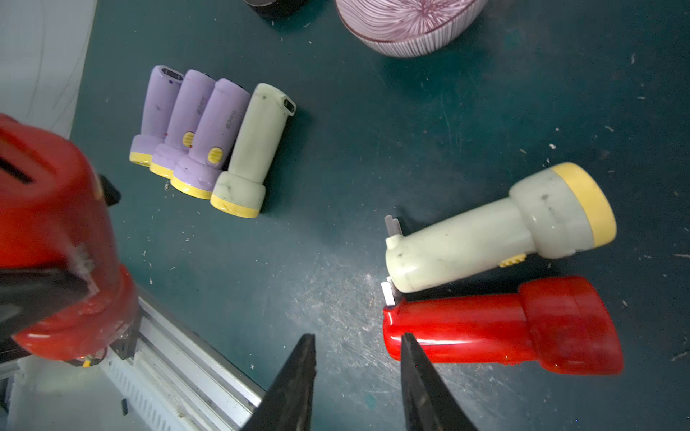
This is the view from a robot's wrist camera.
side offset the pale green flashlight near column 496, row 231: right: 8.4 cm
Gripper-view vertical move to the pale green flashlight near column 496, row 231: up
the pale green flashlight near column 496, row 231 camera depth: 14.4 cm
